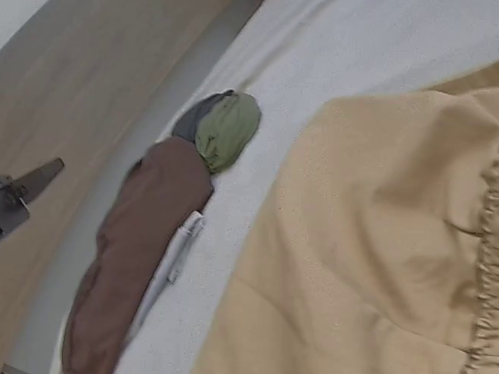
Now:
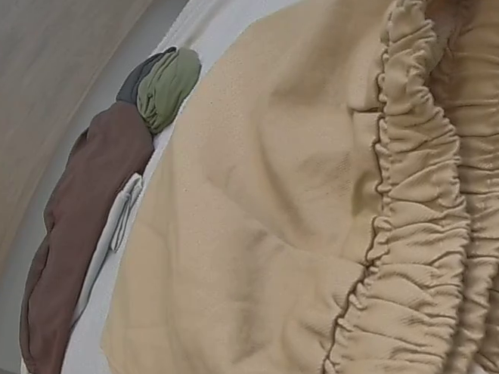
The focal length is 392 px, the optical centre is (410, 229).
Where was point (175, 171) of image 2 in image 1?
[289, 248]
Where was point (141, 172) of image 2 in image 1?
[202, 211]
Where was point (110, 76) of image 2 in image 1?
[157, 103]
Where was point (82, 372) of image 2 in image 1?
out of view
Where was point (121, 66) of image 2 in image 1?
[170, 96]
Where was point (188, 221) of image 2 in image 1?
[314, 296]
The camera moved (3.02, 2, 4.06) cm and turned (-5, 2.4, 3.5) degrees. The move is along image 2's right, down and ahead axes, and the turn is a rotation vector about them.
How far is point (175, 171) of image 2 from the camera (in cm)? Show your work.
In image 1: (289, 248)
Lens distortion: too large to triangulate
Estimated depth ≈ 14.8 cm
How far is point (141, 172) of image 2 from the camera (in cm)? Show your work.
In image 1: (202, 211)
Lens distortion: too large to triangulate
Estimated depth ≈ 39.9 cm
